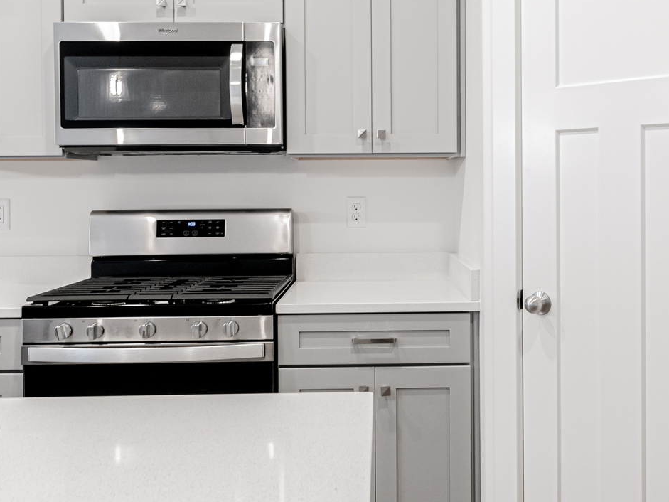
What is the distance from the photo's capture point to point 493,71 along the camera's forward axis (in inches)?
77.4

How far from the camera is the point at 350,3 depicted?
2467mm

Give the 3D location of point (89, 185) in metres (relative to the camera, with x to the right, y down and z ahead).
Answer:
(-0.91, -0.26, 2.88)

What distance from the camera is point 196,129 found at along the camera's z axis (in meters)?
2.51

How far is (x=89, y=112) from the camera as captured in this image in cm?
252

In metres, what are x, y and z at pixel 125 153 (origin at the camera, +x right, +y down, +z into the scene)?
(-0.75, -0.36, 2.73)

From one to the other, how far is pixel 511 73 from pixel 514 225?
0.41 meters

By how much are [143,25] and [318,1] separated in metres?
0.59

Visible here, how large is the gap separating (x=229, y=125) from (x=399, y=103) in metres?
0.58

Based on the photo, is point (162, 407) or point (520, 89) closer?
point (162, 407)

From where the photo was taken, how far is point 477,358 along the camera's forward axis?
2275 mm

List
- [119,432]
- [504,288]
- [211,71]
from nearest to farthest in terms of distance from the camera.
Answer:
[119,432] → [504,288] → [211,71]

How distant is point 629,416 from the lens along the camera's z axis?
1.82 meters

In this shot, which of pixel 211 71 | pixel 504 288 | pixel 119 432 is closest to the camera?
pixel 119 432

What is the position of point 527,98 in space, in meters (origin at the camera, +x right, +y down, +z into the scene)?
(0.52, -0.41, 1.93)

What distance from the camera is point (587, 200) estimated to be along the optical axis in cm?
184

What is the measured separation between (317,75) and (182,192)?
2.39ft

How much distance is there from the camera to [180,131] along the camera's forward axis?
2.51 m

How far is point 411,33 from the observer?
246cm

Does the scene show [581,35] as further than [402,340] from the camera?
No

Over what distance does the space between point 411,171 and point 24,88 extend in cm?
139

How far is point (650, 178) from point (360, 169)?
4.24ft
